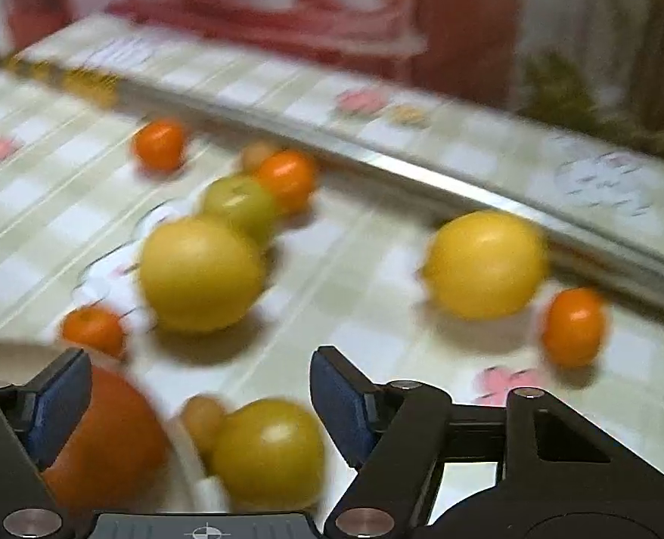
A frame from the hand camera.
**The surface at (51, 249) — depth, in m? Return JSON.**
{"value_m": 0.322}

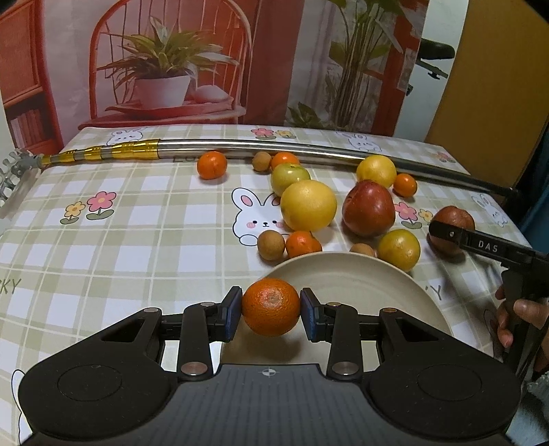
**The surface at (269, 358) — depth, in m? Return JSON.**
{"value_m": 0.171}

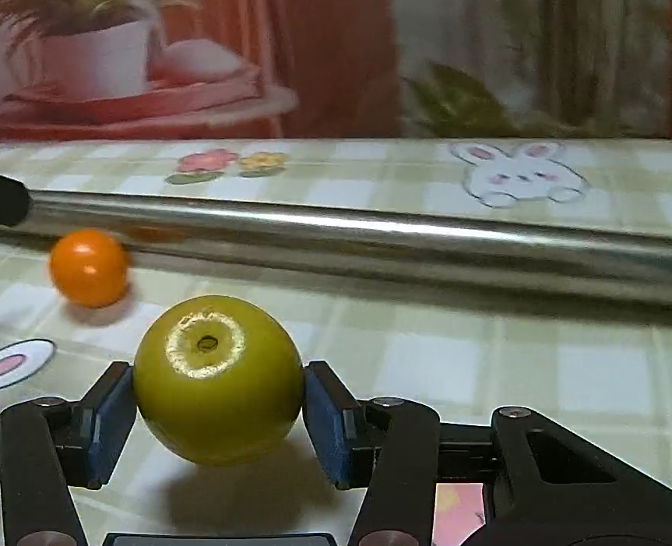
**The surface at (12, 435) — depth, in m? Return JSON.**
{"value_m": 0.078}

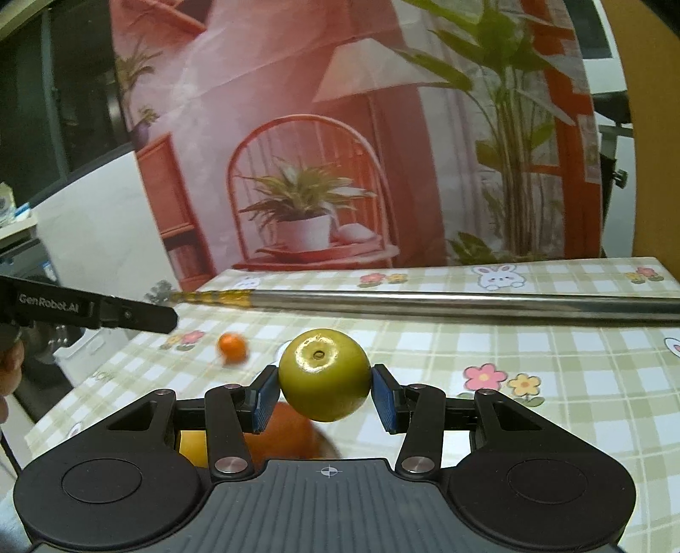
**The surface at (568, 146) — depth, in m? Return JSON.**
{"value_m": 0.461}

